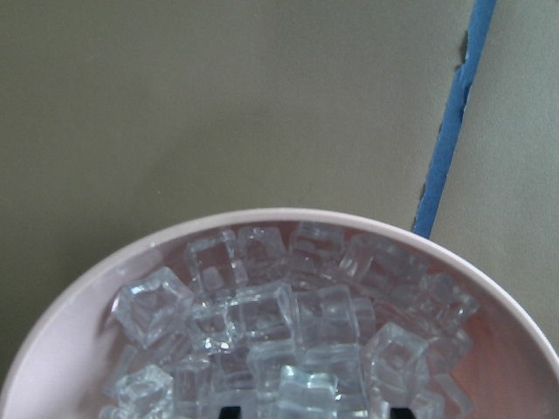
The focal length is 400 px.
I'm about to grab the ice near (148, 305). How wide is it? (Unit: cm) Answer in JSON.

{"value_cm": 2.9}

How far away from the viewer does the ice near (148, 305) sit? (Unit: cm) Answer in JSON.

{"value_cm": 16.8}

Looking at this photo, what's the depth of the bowl? (Unit: cm) Answer in JSON.

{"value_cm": 15.8}

